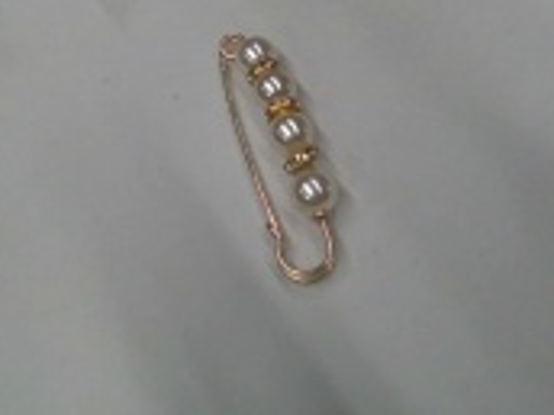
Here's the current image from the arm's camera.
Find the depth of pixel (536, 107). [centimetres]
18.1 centimetres

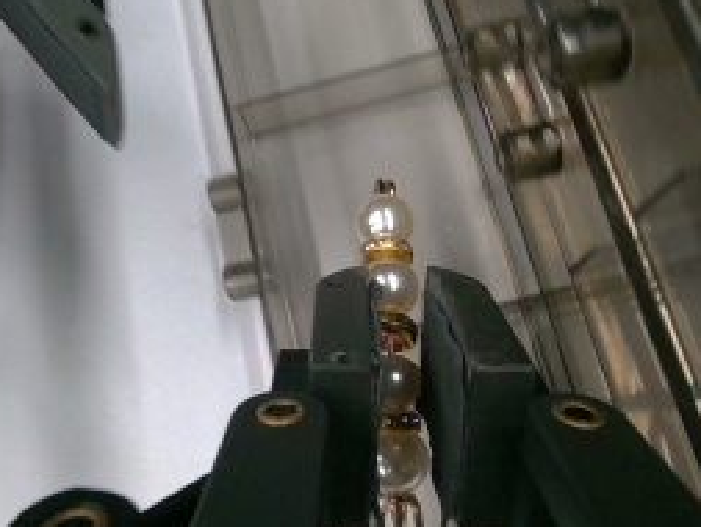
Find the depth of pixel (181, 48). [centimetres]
19.6 centimetres

